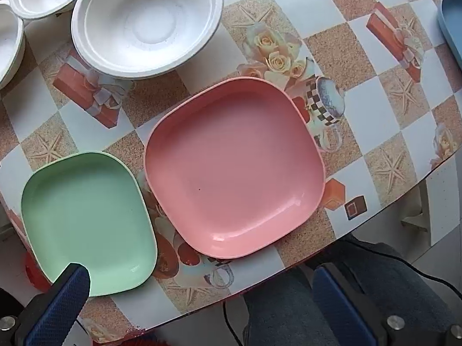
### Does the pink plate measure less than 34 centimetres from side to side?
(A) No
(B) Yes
(B)

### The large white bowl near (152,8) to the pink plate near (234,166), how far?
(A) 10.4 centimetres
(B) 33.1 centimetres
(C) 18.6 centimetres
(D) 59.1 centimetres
(C)

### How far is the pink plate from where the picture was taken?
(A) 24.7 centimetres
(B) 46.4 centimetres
(A)

